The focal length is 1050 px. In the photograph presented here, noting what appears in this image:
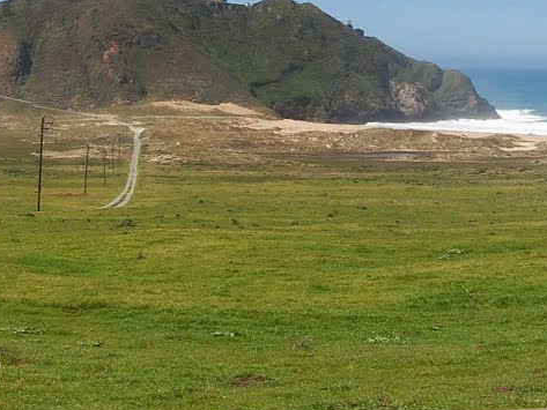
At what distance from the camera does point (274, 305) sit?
27.3 m

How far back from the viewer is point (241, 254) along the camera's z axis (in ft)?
124

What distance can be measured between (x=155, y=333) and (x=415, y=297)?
7.79m

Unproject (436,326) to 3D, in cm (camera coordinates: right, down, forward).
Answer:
(376, 281, 2404)

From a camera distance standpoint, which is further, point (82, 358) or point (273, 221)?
point (273, 221)

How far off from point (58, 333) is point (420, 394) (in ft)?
33.7

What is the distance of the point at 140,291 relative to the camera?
29728 millimetres

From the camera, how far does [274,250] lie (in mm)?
38868

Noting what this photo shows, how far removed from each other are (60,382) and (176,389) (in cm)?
180

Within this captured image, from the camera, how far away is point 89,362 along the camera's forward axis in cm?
1869

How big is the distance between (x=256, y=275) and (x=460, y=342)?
41.2 ft

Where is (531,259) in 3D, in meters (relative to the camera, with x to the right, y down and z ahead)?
(8.46, 1.80, 33.89)

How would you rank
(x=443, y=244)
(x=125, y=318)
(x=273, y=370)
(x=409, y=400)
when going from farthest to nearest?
1. (x=443, y=244)
2. (x=125, y=318)
3. (x=273, y=370)
4. (x=409, y=400)

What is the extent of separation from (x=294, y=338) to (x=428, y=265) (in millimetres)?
12610

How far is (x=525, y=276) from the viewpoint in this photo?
30165 mm

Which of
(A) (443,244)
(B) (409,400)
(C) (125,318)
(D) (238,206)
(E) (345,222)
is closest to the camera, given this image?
(B) (409,400)

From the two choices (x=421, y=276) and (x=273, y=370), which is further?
(x=421, y=276)

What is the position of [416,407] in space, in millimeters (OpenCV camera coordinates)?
(1923, 2714, 14039)

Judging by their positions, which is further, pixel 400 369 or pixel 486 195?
pixel 486 195

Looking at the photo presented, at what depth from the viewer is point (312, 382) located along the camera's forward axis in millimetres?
16874

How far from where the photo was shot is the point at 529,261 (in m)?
33.3

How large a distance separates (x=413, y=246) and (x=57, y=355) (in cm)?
2233

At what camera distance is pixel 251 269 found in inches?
1345
